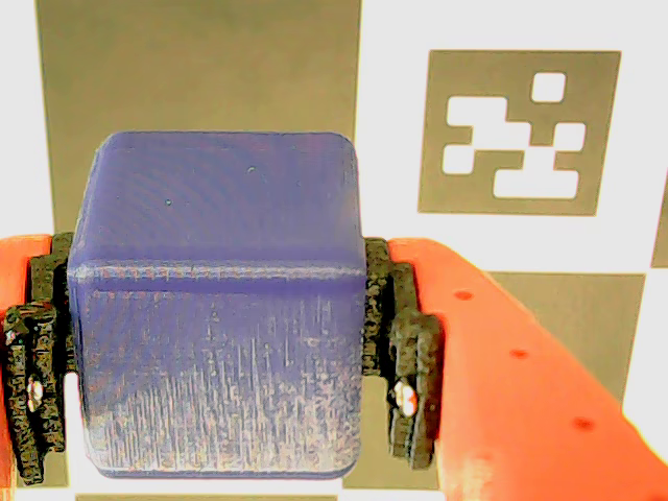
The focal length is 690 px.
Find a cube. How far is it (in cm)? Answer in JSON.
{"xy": [216, 265], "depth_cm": 10.6}
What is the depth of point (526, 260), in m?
0.29
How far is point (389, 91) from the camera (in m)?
0.27
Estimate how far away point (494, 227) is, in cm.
28.5
